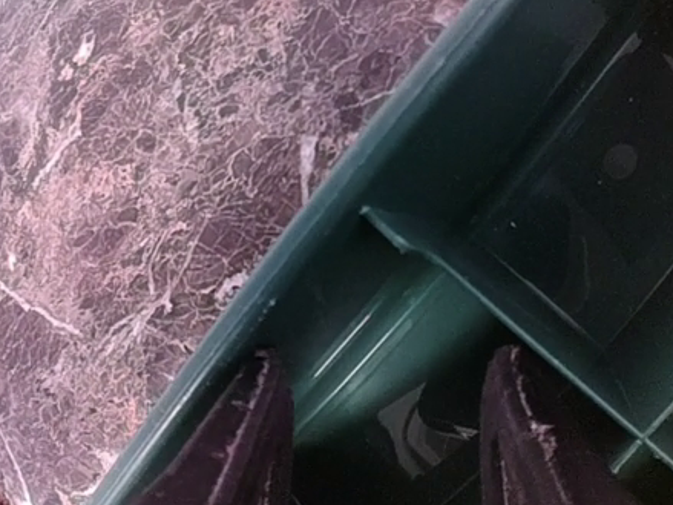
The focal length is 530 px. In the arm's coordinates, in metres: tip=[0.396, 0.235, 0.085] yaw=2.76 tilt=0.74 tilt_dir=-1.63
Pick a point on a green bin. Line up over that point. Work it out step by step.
Green bin: pixel (623, 177)
Where the gripper would land: (452, 319)
Gap right in the picture ≈ 0.050 m
Gap up in the picture ≈ 0.040 m
Picture right, in the arm's axes = (cos(yaw), sin(yaw)) = (cos(2.76), sin(2.76)) = (-0.928, 0.372)
Picture up, in the arm's axes = (-sin(yaw), cos(yaw)) = (-0.372, -0.928)
Move = gap right * picture right + gap up * picture up = 0.050 * (-0.928, 0.372) + 0.040 * (-0.372, -0.928) = (-0.061, -0.019) m
Target = tip + move = (0.396, 0.235) + (-0.061, -0.019) = (0.335, 0.216) m
Length of the move = sqrt((-0.061)^2 + (-0.019)^2) = 0.064 m
Already lined up (within 0.02 m)? 0.064 >= 0.02, so no
